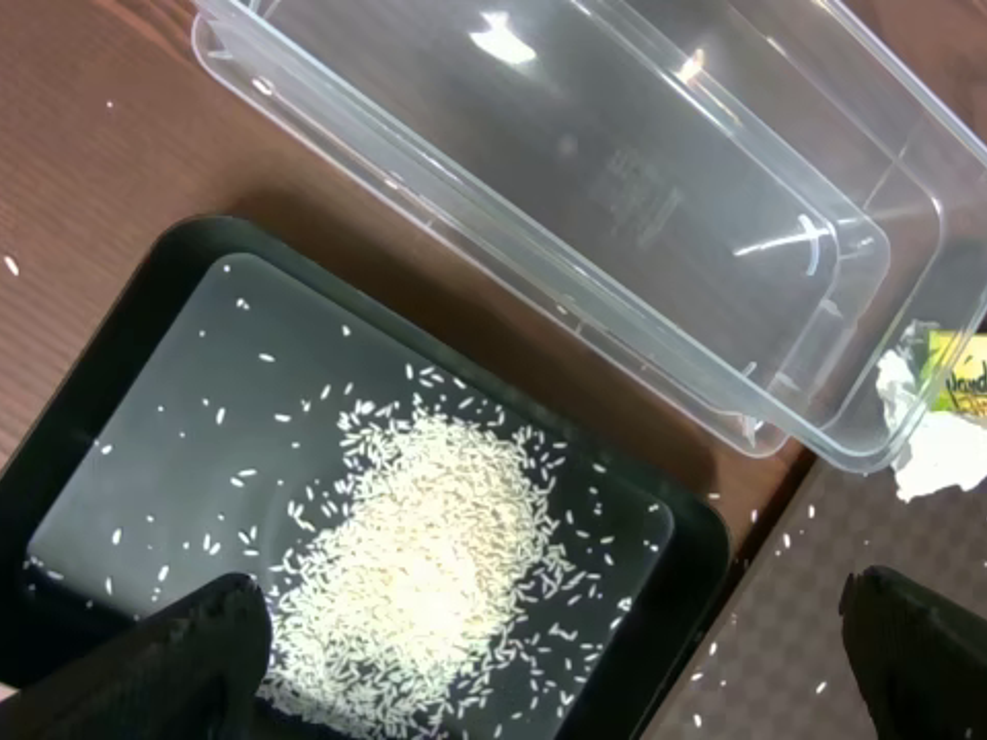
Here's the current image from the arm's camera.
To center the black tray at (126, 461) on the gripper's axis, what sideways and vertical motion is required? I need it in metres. left: 0.175m, down: 0.082m
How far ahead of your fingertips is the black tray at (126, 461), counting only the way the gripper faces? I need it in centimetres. 15.9cm
